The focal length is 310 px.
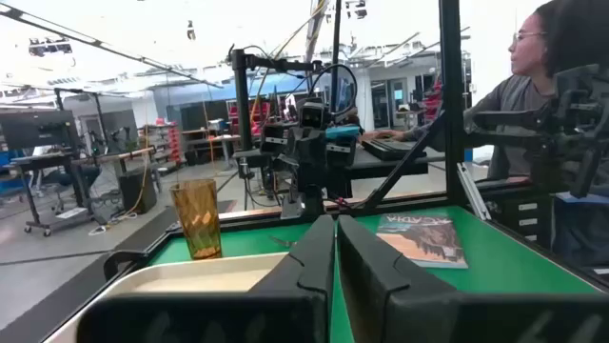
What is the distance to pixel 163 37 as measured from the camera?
173.24 inches

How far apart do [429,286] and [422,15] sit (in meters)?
5.151

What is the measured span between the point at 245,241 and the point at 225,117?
14.901ft

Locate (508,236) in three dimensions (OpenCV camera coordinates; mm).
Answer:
(359, 109, 543)

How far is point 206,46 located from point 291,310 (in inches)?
200.93

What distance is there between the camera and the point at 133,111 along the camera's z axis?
15.942 ft

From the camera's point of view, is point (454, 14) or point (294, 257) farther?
point (454, 14)

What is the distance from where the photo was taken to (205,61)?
15.121ft

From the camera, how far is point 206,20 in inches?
172.67

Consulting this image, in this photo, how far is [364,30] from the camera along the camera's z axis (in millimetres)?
4482

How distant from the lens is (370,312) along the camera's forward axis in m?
0.068

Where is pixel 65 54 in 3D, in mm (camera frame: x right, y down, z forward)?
(-3497, -1741, 4406)

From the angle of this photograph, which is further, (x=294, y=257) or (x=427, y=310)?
(x=294, y=257)

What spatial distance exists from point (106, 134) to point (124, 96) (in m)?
0.680

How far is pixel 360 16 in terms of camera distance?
4415mm

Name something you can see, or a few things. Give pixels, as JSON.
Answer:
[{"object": "cup", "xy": [198, 218]}]

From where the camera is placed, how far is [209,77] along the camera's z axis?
15.718ft

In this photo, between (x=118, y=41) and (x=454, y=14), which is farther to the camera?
(x=118, y=41)
